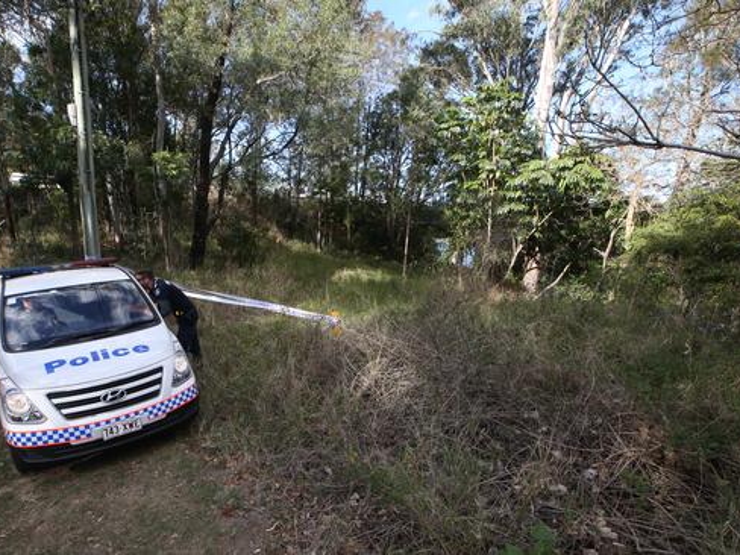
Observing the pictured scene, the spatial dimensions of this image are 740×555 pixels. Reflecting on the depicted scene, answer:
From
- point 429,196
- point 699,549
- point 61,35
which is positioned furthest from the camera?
point 429,196

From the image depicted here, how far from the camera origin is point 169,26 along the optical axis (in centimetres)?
968

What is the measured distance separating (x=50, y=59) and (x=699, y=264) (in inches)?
611

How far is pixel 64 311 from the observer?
169 inches

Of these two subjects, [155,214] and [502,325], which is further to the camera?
[155,214]

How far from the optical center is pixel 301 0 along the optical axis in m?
9.99

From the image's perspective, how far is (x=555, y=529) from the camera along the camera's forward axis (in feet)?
9.27

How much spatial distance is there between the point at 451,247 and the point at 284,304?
592cm

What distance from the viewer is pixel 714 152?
2541 millimetres

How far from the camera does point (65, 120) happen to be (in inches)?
402

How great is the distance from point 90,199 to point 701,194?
12067mm

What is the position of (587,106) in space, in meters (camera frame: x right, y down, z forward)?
(1.38, -1.10, 2.91)

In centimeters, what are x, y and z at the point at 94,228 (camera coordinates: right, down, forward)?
(-548, -98, 802)

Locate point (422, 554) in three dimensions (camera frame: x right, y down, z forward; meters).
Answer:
(0.31, 1.69, 2.66)

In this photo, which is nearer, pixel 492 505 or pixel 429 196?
pixel 492 505

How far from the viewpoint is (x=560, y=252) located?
13598 millimetres

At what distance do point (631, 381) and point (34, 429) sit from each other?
527cm

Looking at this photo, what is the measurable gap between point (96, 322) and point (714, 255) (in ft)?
29.9

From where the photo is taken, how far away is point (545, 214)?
1169 centimetres

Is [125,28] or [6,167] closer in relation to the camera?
[125,28]

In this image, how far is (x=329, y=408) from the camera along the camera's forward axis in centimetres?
413

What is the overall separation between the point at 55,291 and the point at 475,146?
10.1 meters

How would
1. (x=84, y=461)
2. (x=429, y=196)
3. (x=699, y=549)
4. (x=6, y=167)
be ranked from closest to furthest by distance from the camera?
(x=699, y=549)
(x=84, y=461)
(x=6, y=167)
(x=429, y=196)
